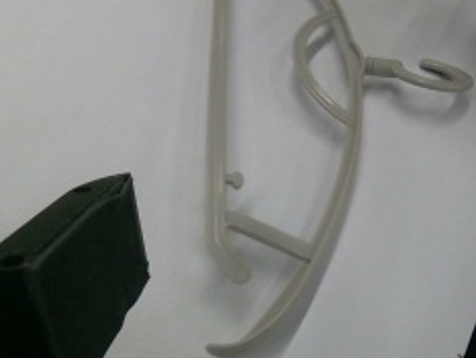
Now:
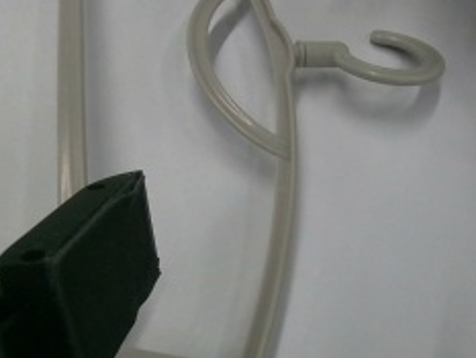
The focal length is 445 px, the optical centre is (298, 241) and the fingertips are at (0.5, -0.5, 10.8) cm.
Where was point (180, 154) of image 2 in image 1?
[279, 120]
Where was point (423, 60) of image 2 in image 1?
[457, 78]
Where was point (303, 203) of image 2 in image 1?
[362, 160]
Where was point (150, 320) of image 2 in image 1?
[255, 208]
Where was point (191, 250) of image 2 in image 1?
[281, 179]
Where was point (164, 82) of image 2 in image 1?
[272, 74]
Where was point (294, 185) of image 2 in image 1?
[357, 146]
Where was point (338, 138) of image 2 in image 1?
[390, 123]
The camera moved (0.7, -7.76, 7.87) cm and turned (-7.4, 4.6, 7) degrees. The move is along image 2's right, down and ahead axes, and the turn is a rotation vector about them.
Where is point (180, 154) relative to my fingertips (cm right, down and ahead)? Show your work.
Match in image 1: (279, 120)
Lens distortion: small
Corrected for the turn = (279, 120) rotated by (7.4, -4.6, -7) degrees = (222, 60)
Parallax in y = 60 - 154 = -94 px
Pixels from centre = 60 - 241 = -181 px
Depth = (focal length * move down - pixels from centre * move ahead) / parallax = (445 * (-7.76) - (-181) * 7.87) / (-94) = (-3453.2 - (-1424.47)) / (-94) = -2028.73 / (-94) = 21.6 cm
Right of the camera = (x - centre x) * depth / focal length = (180 - 298) * 21.6 / 445 = -5.7 cm
Down from the camera = (y - centre y) * depth / focal length = (154 - 241) * 21.6 / 445 = -4.2 cm
From the fingertips = (right, down, depth) - fingertips = (-5.7, -4.2, 21.6) - (0.5, -0.5, 10.8) = (-6.2, -3.7, 10.8) cm
Would closing now pinch that exact spot? no
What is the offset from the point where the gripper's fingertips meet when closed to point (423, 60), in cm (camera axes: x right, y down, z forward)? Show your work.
Match in image 1: (457, 78)
Lens distortion: small
Corrected for the turn = (457, 78) rotated by (7.4, -4.6, -7) degrees = (401, -3)
Parallax in y = -3 - 60 = -63 px
Pixels from centre = -3 - 241 = -244 px
Depth = (focal length * move down - pixels from centre * move ahead) / parallax = (445 * (-7.76) - (-244) * 7.87) / (-63) = (-3453.2 - (-1920.28)) / (-63) = -1532.92 / (-63) = 24.3 cm
Right of the camera = (x - centre x) * depth / focal length = (423 - 298) * 24.3 / 445 = 6.8 cm
Down from the camera = (y - centre y) * depth / focal length = (60 - 241) * 24.3 / 445 = -9.9 cm
From the fingertips = (right, down, depth) - fingertips = (6.8, -9.9, 24.3) - (0.5, -0.5, 10.8) = (6.3, -9.4, 13.5) cm
Would closing now pinch that exact spot? no
